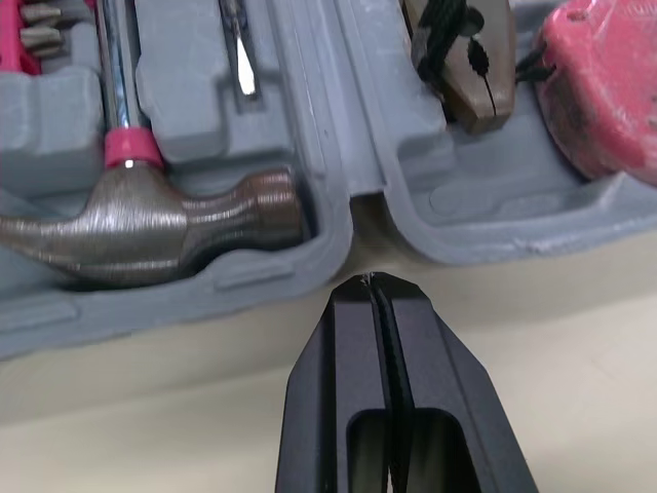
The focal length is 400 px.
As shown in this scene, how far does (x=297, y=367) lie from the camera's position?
2.75 inches

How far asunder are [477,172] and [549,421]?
70mm

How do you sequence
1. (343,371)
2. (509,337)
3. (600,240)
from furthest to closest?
(509,337) > (600,240) > (343,371)

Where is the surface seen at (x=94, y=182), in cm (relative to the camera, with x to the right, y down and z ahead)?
(-5.7, -1.6, 9.6)

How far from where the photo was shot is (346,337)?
0.071m

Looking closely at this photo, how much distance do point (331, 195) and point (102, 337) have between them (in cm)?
5.5

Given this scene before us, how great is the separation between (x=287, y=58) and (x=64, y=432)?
107 millimetres

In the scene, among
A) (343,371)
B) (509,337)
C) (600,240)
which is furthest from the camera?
(509,337)

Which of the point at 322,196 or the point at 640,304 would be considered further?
the point at 640,304

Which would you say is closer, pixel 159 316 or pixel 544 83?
pixel 159 316

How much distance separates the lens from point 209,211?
8.9 cm

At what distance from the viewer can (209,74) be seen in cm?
9.7

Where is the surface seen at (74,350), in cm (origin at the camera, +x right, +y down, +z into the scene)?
(-6.0, 2.4, 9.4)

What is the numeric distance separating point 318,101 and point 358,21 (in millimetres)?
27

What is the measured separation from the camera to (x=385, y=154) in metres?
0.093

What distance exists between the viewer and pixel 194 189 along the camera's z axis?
0.338ft

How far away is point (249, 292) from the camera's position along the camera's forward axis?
0.271ft

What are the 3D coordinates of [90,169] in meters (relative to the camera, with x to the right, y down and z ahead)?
(-0.056, -0.019, 0.094)

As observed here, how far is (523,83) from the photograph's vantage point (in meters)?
0.114

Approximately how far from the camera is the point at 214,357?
0.095 meters

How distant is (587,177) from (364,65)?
0.067m

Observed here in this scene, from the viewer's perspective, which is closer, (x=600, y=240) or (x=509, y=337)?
(x=600, y=240)

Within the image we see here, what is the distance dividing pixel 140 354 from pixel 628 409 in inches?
5.12
